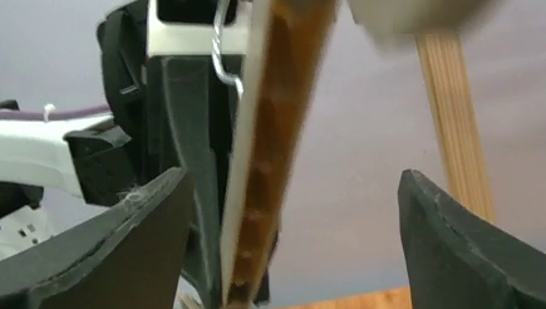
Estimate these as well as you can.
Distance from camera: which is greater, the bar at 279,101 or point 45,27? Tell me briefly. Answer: Of the two, the bar at 279,101 and point 45,27, the farther is point 45,27.
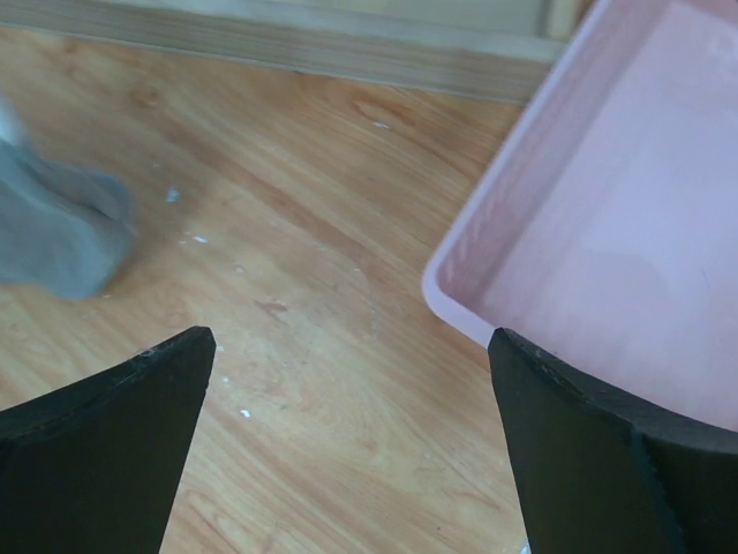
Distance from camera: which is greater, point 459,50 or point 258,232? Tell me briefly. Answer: Of the two, point 459,50 and point 258,232, the farther is point 258,232.
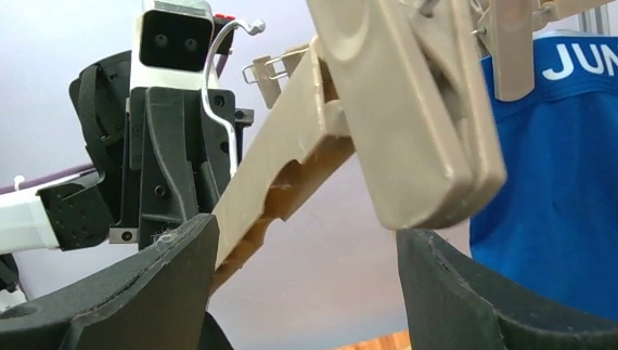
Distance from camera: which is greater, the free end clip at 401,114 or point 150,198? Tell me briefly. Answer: Of the two, the free end clip at 401,114 and point 150,198, the farther is point 150,198.
